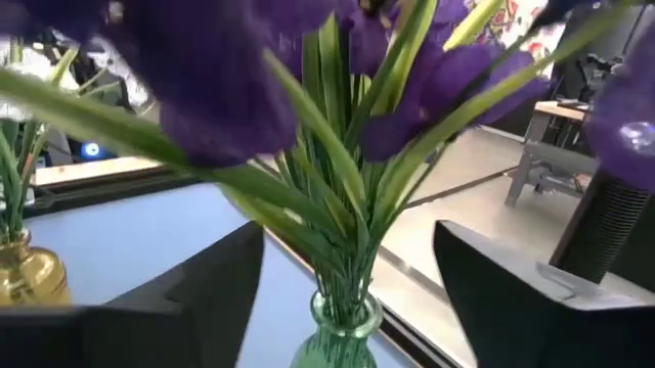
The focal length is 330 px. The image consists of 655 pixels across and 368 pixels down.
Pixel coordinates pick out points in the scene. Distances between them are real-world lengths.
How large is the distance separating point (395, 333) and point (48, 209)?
0.532 m

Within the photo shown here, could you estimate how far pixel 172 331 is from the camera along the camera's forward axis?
53 millimetres

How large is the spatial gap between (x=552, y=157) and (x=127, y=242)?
2784 millimetres

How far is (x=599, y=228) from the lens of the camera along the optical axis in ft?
3.026

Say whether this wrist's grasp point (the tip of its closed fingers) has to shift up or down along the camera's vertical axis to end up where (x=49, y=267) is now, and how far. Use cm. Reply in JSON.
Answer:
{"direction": "down", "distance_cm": 5.5}

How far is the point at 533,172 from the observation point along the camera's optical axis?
2627mm

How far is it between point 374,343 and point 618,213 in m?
0.915

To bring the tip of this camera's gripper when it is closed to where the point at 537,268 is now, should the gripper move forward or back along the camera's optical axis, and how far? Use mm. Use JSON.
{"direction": "back", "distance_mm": 38}

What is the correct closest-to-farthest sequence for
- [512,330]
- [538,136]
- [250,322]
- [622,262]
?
[512,330], [250,322], [622,262], [538,136]

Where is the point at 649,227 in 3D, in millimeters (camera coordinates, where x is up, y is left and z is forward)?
(-252, -1774, 1797)

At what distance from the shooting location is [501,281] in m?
0.073

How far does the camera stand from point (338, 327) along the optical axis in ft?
0.701

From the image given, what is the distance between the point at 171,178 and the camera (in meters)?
0.621

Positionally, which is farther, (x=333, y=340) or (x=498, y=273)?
(x=333, y=340)

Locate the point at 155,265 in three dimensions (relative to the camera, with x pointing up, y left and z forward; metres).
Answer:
(-0.109, 0.222, 0.430)

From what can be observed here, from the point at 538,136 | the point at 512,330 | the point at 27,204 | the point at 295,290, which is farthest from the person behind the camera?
the point at 538,136

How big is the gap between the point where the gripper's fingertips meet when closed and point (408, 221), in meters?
2.209

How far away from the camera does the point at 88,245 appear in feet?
1.472

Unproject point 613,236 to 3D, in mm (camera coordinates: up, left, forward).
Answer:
(-154, -804, 914)

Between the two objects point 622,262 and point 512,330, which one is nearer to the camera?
point 512,330

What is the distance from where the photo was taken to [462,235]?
91 mm

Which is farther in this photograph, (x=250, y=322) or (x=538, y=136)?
(x=538, y=136)

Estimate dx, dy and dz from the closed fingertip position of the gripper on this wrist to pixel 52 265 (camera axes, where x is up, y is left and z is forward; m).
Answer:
(-0.054, 0.245, 0.173)

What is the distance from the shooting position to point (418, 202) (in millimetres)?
2486

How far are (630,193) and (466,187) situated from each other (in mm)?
2030

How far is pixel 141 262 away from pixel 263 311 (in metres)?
0.183

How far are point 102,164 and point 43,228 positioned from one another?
213 mm
